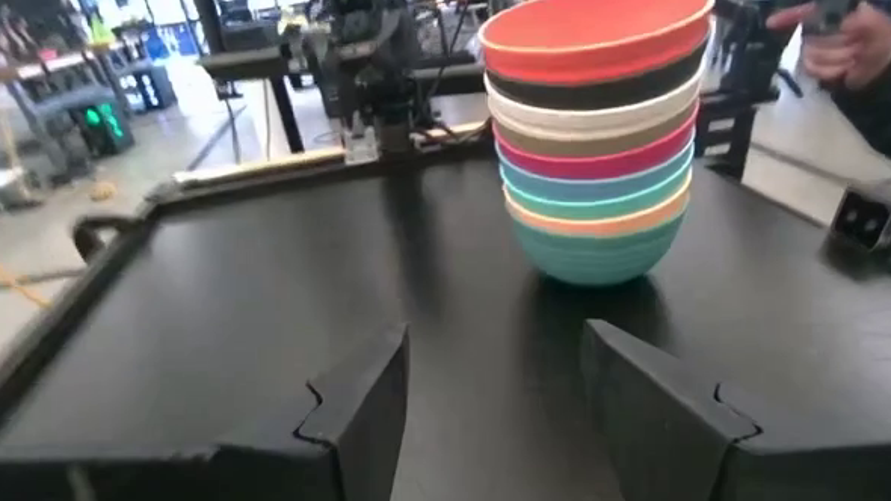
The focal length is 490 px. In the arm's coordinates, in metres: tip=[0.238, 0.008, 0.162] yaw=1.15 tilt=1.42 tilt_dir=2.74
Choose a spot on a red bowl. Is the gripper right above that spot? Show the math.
Red bowl: at (597, 29)
Where the gripper would land: below the image
Offset right in the image ≈ 0.105 m
Offset up in the image ≈ 0.333 m
Image right, in the arm's axes = (cos(yaw), sin(yaw)) = (cos(1.15), sin(1.15)) = (0.408, 0.913)
Image up, in the arm's axes = (-sin(yaw), cos(yaw)) = (-0.913, 0.408)
Move = offset right · image right + offset up · image up = 0.105 · (0.408, 0.913) + 0.333 · (-0.913, 0.408) = (-0.261, 0.232) m
Target = tip + move = (0.238, 0.008) + (-0.261, 0.232) = (-0.023, 0.240) m
Distance to move = √((-0.261)² + 0.232²) = 0.349 m
Lined up (within 0.02 m)? 0.349 ≥ 0.02, so no
